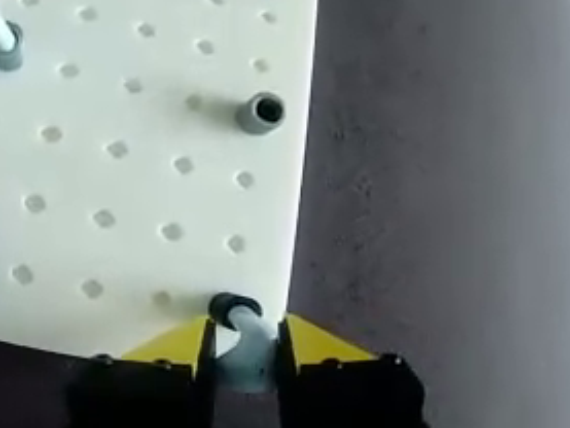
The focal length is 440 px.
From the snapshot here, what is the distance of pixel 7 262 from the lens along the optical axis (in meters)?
0.100

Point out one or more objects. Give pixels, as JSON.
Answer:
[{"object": "small pale earbud", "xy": [252, 352]}]

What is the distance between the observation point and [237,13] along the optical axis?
0.462 feet

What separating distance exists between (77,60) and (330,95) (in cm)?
9.5

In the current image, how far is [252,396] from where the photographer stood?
13.8cm

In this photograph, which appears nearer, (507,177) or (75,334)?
(75,334)

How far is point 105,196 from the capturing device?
115 millimetres

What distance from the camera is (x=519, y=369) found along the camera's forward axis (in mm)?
213

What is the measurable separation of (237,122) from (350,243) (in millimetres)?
62

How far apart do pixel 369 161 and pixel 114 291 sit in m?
0.107

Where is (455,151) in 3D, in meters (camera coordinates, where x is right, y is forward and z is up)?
(0.083, 0.198, 0.029)

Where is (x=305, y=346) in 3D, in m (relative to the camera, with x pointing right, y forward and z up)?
(0.005, 0.095, -0.030)

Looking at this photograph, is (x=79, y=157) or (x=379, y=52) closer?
(x=79, y=157)

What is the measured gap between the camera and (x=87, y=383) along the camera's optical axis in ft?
0.250

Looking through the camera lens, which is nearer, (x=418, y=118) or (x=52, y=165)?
(x=52, y=165)

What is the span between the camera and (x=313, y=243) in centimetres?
15.4

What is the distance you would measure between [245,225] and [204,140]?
1.15 inches

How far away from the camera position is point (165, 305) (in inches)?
4.78
